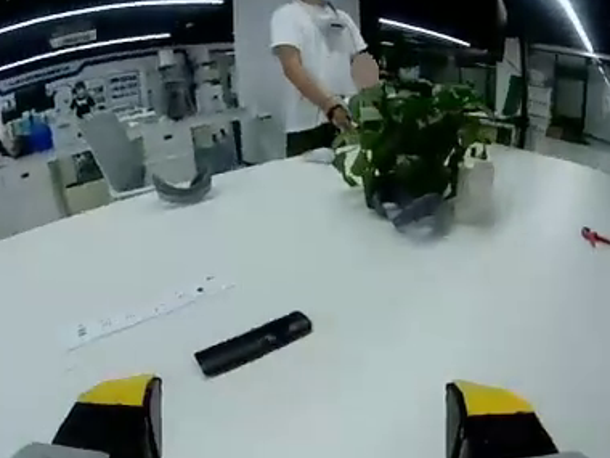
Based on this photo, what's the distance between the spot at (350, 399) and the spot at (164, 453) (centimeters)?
19.8 centimeters
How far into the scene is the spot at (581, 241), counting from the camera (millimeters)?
560 millimeters
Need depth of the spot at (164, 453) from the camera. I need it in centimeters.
25.4 centimeters
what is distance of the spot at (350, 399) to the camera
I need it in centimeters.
32.1 centimeters
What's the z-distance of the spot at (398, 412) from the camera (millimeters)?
299 millimeters
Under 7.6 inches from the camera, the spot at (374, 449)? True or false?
false
